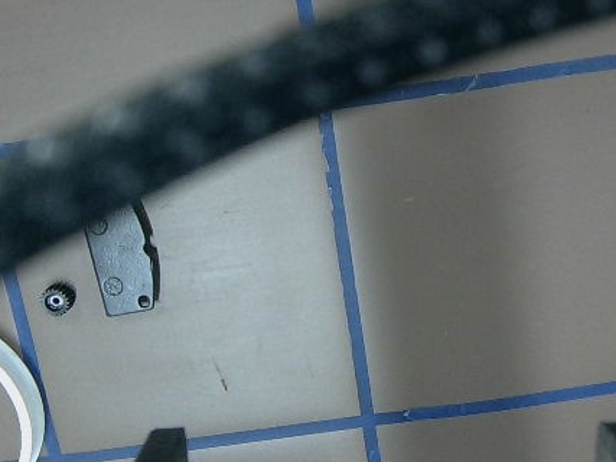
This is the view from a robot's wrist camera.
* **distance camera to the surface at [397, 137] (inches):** 18
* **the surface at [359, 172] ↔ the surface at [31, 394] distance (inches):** 11
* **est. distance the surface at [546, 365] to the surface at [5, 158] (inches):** 16
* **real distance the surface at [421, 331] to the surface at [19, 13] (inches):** 14
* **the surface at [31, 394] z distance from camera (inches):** 20
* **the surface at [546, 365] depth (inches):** 20
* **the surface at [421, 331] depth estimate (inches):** 19
